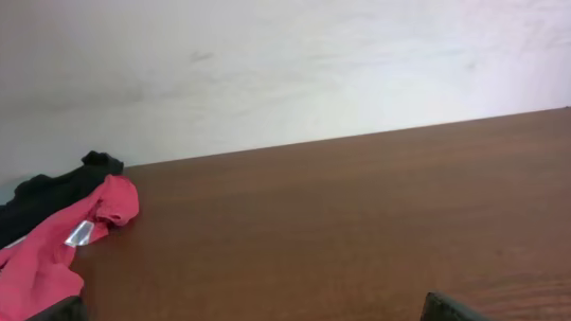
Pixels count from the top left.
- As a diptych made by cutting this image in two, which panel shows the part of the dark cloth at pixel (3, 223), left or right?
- left
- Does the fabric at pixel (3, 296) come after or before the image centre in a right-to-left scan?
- after
